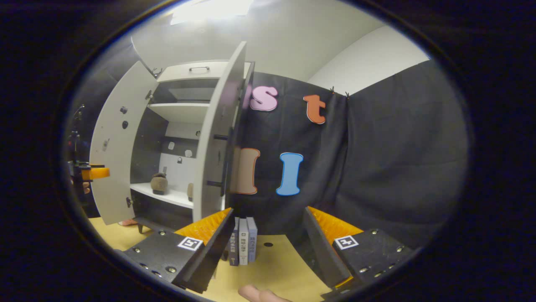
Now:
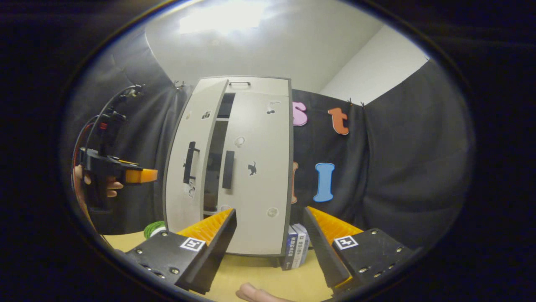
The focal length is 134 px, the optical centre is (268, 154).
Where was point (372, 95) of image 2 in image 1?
[359, 86]
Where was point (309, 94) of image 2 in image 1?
[285, 79]
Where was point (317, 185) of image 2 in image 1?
[281, 176]
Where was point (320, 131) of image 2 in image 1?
[291, 119]
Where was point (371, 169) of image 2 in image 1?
[347, 164]
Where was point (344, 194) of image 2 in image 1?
[313, 189]
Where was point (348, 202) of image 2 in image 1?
[316, 198]
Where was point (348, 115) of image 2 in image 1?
[327, 104]
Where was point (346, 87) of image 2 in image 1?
[333, 77]
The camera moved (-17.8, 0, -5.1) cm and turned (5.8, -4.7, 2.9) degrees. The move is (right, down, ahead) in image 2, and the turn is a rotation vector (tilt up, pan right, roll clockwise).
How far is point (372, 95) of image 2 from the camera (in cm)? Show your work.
In image 1: (359, 86)
Lens distortion: too large to triangulate
Estimated depth ≈ 103.3 cm
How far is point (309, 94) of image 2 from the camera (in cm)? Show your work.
In image 1: (285, 79)
Lens distortion: too large to triangulate
Estimated depth ≈ 106.0 cm
